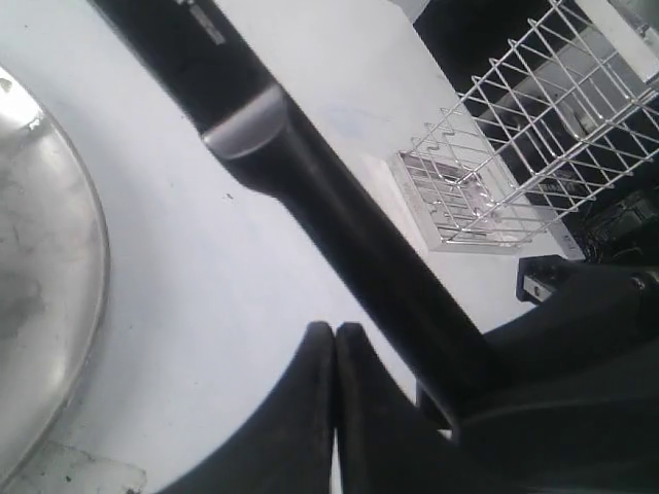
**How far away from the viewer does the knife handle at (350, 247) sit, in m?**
0.105m from the camera.

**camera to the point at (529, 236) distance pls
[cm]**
57.8cm, roughly.

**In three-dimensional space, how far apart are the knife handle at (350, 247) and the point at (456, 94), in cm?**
About 70.3cm.

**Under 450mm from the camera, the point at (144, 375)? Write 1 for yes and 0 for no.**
1

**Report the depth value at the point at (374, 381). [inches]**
Depth: 3.5in.

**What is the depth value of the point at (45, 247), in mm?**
Maybe 224mm.

